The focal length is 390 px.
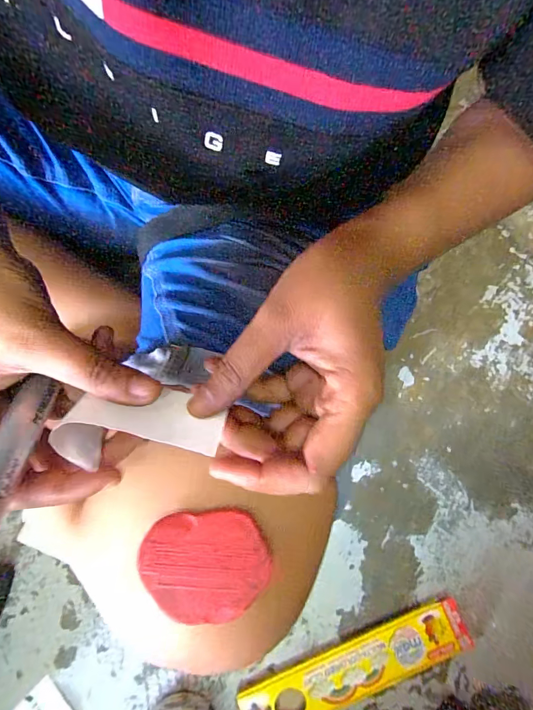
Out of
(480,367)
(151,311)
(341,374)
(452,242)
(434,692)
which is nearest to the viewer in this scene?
(341,374)

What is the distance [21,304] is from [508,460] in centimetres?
48.8

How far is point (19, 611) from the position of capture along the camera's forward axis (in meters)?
0.39

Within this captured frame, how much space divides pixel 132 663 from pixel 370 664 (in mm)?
237

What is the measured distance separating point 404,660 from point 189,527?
0.33 m

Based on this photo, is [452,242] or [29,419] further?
[452,242]

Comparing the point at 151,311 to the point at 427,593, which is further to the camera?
the point at 427,593

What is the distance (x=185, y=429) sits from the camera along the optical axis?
0.17 m

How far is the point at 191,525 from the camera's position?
0.604 feet

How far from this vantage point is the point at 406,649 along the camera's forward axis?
1.195 ft

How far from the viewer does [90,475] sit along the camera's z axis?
0.580ft

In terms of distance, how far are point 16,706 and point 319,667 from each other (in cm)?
29.6

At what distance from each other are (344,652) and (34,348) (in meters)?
0.40

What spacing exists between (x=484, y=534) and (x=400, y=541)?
3.71 inches

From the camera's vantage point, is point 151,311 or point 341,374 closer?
point 341,374

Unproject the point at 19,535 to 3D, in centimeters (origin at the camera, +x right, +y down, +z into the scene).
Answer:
(-26.3, 19.5, 41.2)

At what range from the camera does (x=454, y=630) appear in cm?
36.7

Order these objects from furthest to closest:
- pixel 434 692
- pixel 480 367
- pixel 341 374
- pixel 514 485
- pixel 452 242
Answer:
pixel 480 367 > pixel 514 485 > pixel 434 692 > pixel 452 242 > pixel 341 374

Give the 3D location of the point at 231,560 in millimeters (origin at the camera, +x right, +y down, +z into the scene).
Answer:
(-17, 98, 179)

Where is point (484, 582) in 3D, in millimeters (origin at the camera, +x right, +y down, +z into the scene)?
(233, 244, 396)

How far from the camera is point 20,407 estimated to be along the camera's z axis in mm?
176

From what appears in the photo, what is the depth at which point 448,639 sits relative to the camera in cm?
36.7

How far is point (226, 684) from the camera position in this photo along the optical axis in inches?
14.55
